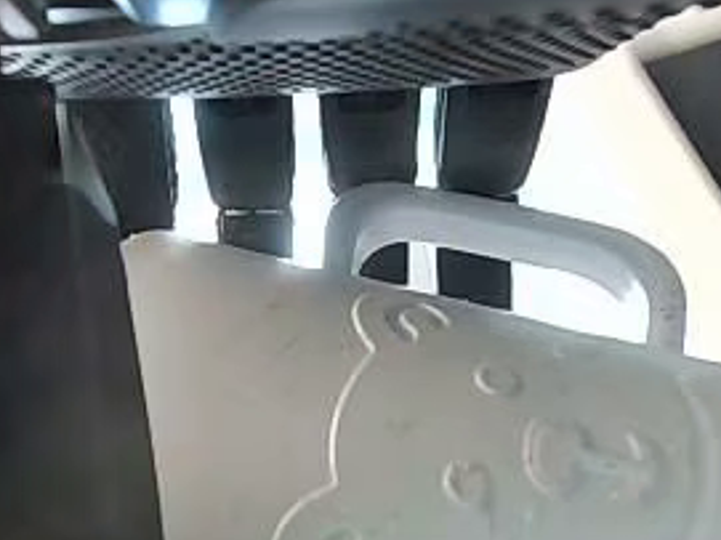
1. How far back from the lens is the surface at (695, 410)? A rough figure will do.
8 cm
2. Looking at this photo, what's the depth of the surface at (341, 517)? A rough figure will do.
8 cm
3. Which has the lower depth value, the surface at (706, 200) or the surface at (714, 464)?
the surface at (714, 464)
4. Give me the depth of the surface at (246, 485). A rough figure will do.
8 cm
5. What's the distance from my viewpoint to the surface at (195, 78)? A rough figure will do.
8 cm
